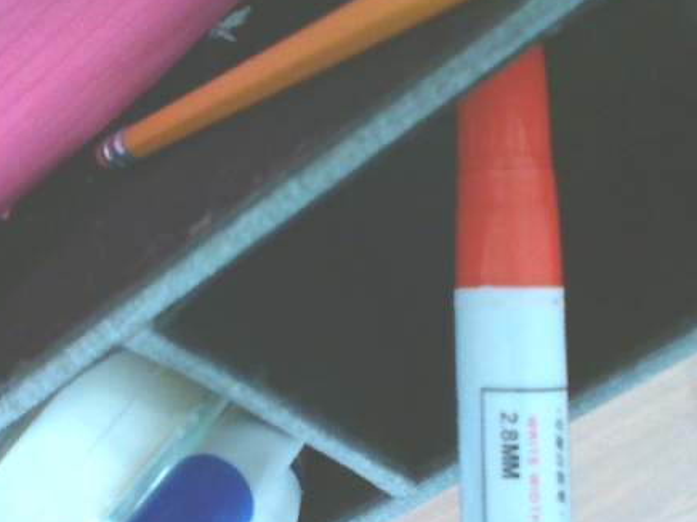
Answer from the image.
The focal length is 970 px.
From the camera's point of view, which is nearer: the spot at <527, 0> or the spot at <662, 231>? The spot at <527, 0>.
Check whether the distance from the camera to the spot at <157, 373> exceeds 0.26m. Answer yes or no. No.
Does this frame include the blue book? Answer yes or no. No.
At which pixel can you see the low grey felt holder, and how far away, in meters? <305, 242>, 0.20m
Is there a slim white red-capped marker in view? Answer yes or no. Yes.
